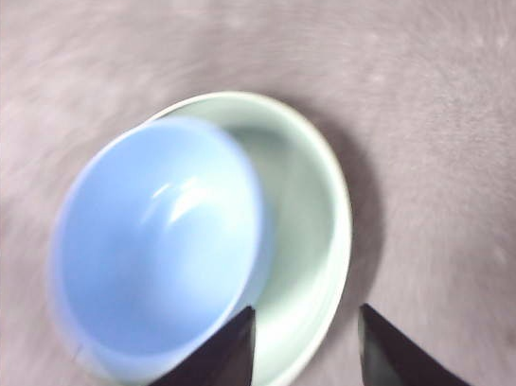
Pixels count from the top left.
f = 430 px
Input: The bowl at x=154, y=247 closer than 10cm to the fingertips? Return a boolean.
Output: False
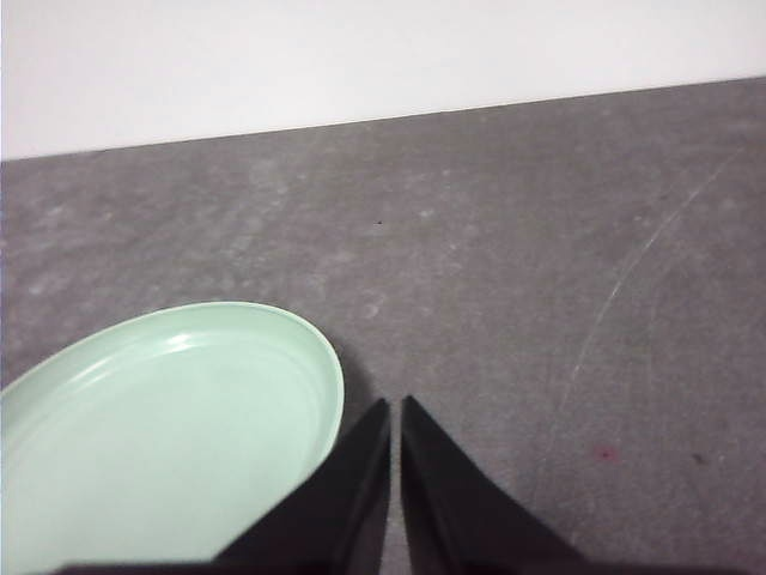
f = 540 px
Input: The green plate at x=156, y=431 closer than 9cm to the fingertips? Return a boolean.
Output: False
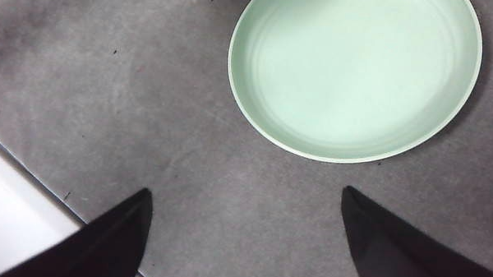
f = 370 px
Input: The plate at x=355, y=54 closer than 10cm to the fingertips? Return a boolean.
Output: False
